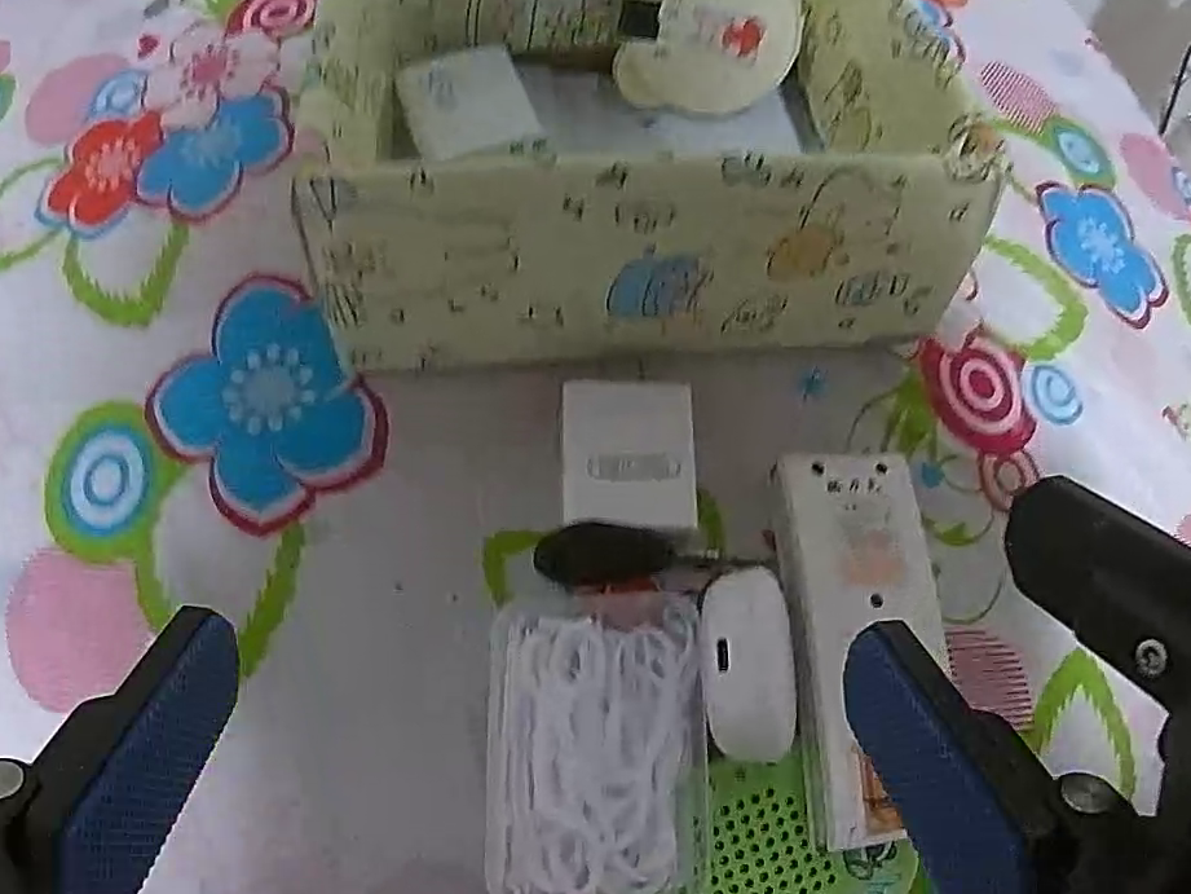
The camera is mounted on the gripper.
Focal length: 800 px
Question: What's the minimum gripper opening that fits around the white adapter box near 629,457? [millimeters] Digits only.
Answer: 39

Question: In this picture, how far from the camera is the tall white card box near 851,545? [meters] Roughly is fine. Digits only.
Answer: 0.22

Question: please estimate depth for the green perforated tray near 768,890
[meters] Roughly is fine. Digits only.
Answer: 0.19

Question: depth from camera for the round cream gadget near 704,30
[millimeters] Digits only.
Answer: 284

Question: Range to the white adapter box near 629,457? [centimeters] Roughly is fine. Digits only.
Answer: 23

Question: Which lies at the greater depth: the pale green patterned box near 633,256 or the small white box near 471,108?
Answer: small white box

